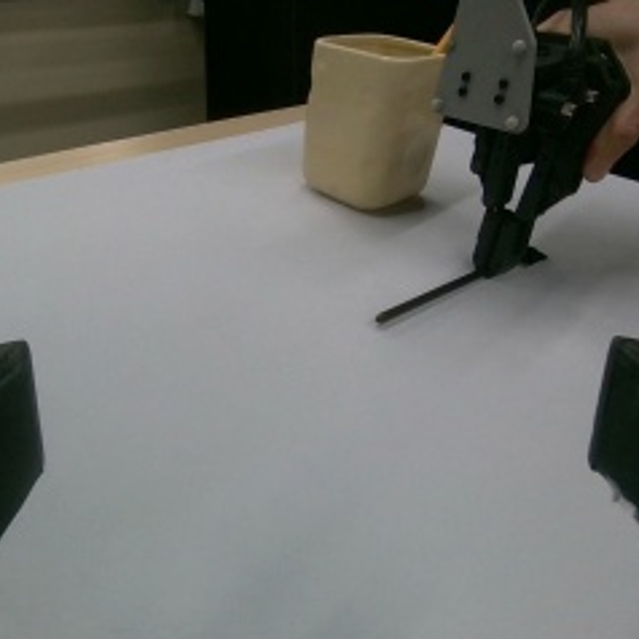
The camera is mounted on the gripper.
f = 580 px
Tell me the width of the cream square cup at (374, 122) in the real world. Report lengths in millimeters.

97 mm

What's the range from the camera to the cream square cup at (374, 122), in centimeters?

39.7 cm

